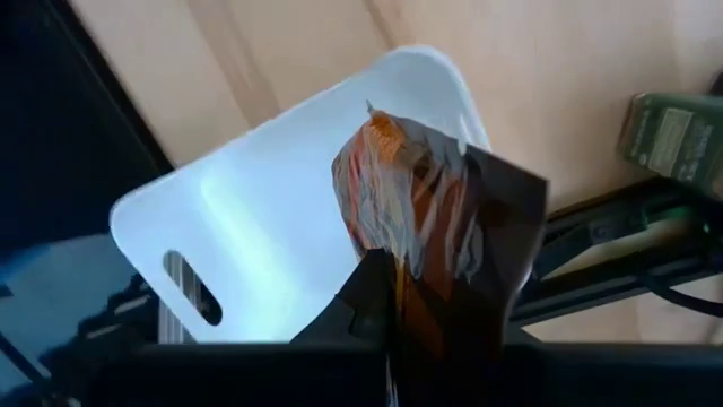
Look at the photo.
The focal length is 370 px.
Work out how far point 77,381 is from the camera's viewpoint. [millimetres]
342 millimetres.
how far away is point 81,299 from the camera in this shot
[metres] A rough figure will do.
0.32 metres.
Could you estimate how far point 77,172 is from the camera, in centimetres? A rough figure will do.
27 centimetres.
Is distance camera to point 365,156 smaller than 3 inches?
No.
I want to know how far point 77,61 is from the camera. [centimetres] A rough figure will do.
24 centimetres.
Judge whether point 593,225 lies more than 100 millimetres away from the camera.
Yes.
